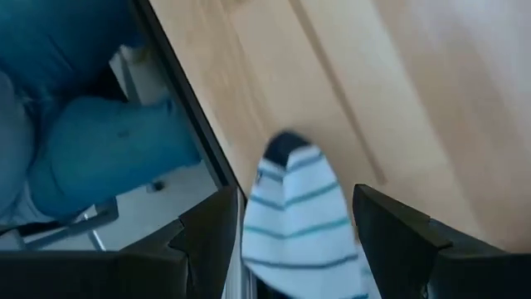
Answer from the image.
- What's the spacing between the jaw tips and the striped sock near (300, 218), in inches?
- 2.3 inches
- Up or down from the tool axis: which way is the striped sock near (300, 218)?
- down
